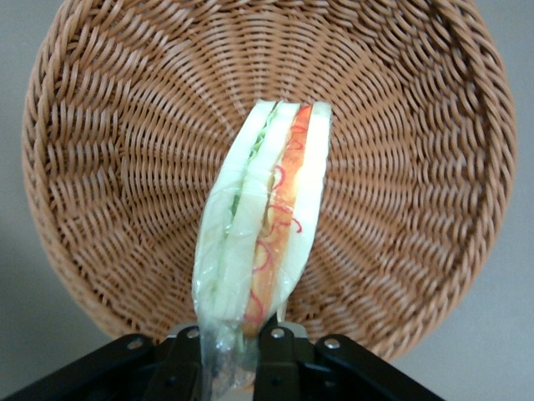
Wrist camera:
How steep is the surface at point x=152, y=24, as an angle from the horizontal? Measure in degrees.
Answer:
54°.
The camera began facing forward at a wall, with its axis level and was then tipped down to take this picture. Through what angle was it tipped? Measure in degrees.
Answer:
81°.
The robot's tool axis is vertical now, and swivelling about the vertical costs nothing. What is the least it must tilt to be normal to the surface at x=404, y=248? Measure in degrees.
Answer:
57°.
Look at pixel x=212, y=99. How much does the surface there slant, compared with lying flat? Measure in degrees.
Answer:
1°.
